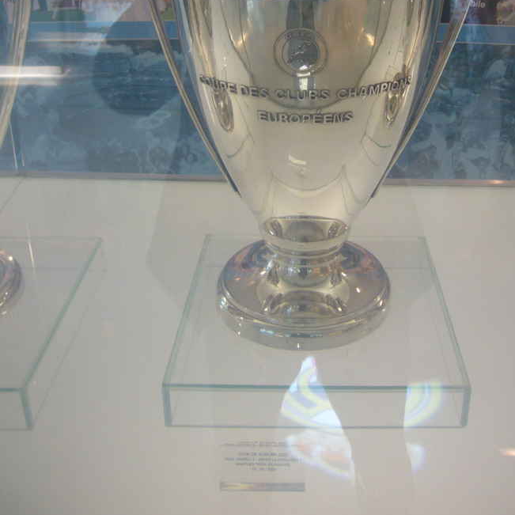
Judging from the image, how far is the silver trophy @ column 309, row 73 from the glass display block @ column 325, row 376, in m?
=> ~0.39 m
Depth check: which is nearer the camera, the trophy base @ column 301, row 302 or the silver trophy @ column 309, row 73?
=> The silver trophy is in front.
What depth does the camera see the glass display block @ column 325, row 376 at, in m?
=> It's about 1.30 m away.
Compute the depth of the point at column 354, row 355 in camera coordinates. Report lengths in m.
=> Close to 1.33 m.
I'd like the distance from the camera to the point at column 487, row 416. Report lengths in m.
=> It's 1.30 m away.
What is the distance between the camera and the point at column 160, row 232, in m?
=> The depth is 1.66 m.
